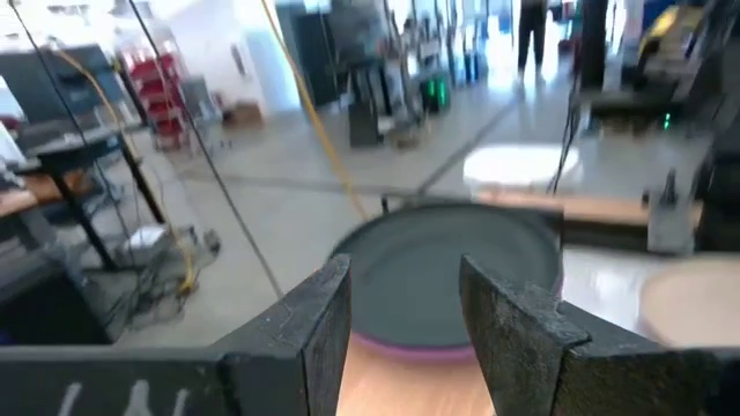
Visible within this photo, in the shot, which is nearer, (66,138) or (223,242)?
(66,138)

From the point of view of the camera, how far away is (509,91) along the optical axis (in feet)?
16.457

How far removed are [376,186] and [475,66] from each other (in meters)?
2.895

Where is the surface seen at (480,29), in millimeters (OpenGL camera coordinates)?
(1402, 2380, -4856)

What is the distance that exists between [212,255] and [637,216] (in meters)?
2.630

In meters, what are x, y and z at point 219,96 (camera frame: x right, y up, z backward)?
(-2.425, 1.815, -5.868)

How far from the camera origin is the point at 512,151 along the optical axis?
162.3 centimetres

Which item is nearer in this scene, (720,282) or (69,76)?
(720,282)

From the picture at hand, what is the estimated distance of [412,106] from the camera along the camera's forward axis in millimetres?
4456

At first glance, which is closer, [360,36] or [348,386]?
[348,386]

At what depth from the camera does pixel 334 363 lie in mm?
83

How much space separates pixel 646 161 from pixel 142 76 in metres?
6.021

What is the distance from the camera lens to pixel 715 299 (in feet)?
1.430

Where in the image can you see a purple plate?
(416, 342)

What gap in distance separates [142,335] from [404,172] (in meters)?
2.265

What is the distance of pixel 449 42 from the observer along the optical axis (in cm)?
489.3

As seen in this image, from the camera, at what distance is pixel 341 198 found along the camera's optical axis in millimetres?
3116

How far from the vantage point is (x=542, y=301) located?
0.244ft
